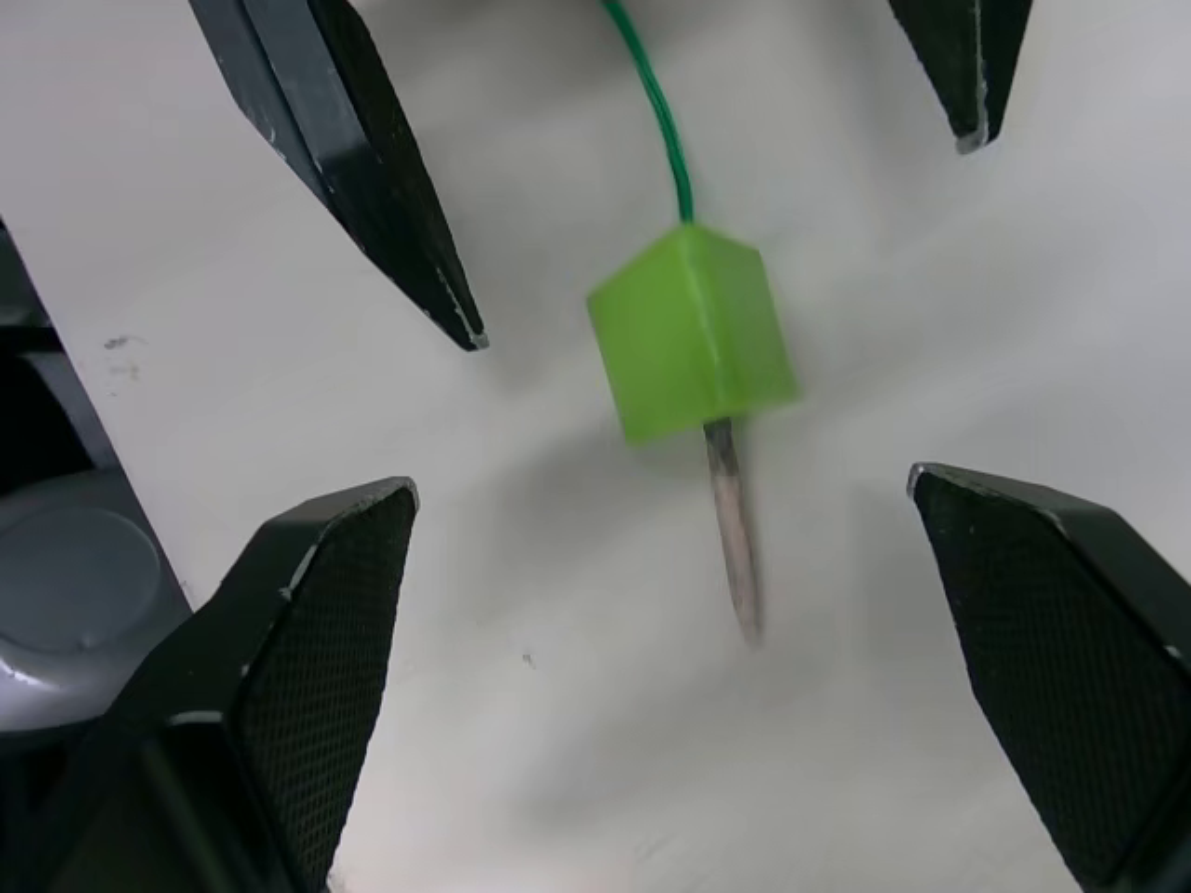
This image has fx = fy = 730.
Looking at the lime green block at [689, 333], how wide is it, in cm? 3.1
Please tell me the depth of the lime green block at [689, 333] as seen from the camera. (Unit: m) 0.119
